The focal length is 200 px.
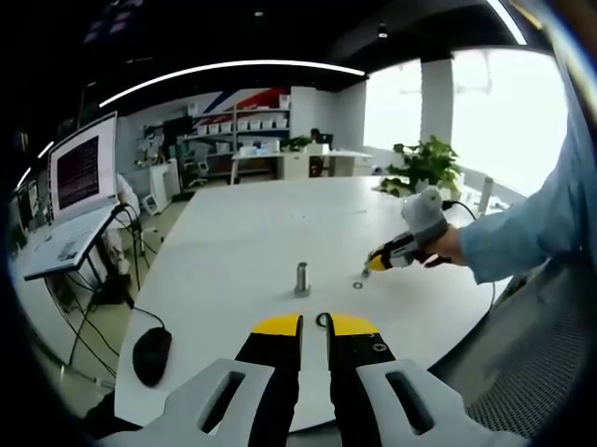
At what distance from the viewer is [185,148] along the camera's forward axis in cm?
321.4

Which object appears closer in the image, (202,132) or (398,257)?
(398,257)

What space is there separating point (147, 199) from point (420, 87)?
4.18 m

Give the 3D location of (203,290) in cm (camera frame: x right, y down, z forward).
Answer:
(-22.0, 12.9, 35.3)

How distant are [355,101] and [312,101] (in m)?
1.29

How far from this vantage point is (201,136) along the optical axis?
4179mm

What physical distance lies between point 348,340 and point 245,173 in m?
4.88

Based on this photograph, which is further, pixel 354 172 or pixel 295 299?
pixel 354 172

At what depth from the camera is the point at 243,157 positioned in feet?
9.28

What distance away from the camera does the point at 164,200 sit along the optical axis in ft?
9.38

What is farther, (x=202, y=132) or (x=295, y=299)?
(x=202, y=132)

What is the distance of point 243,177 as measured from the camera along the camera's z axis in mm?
4351

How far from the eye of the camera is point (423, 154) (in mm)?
874

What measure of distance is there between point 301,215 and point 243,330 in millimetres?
482

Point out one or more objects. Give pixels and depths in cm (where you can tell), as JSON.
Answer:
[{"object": "black mouse", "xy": [151, 354]}, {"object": "white table", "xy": [252, 233], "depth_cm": 58.0}, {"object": "small silver washer", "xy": [358, 284], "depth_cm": 39.1}, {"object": "potted plant", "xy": [424, 166], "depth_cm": 82.2}, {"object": "steel threaded stud", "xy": [301, 277], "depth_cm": 34.6}]

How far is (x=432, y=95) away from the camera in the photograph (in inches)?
81.19

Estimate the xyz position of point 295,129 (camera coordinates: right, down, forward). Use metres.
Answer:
(-0.409, -2.671, 4.928)

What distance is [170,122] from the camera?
2.69 m
